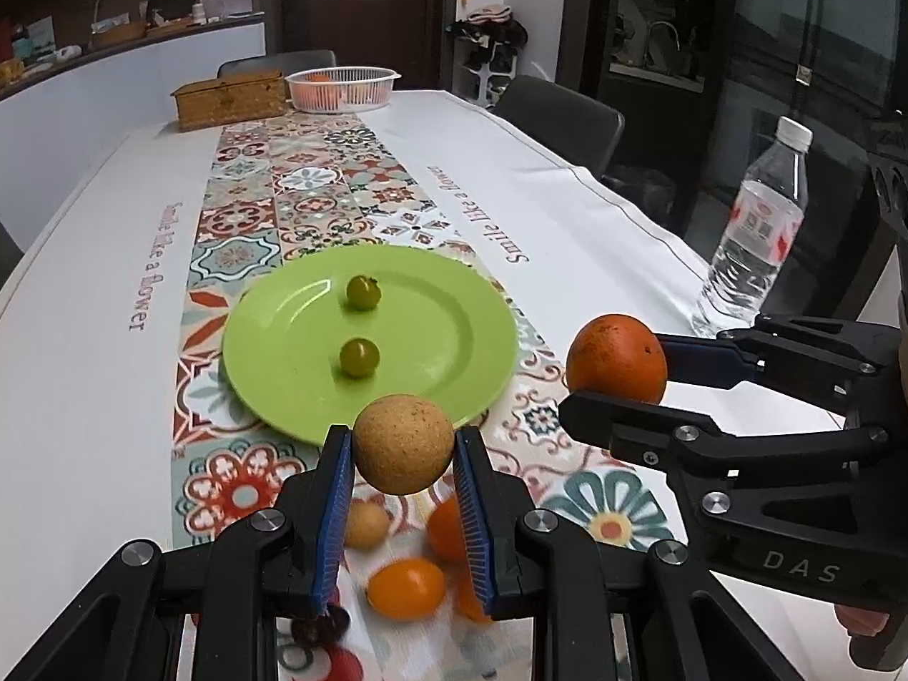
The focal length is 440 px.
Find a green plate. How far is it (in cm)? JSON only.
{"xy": [466, 342], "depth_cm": 32.8}
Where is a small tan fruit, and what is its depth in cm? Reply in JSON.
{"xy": [366, 524], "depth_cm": 20.6}
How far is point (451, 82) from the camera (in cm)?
211.3
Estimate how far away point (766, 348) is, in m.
0.121
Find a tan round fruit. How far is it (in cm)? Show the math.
Pixel: (403, 443)
Opposite edges: (403, 394), (403, 496)
Apparent size = 496 - 394 = 102 px
True size ≈ 2.7 cm
Distance from the camera = focal length * true size / apparent size = 440 * 2.7 / 102 = 11.6 cm
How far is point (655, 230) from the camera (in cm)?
50.8
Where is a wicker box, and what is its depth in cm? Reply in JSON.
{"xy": [230, 100], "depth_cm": 82.4}
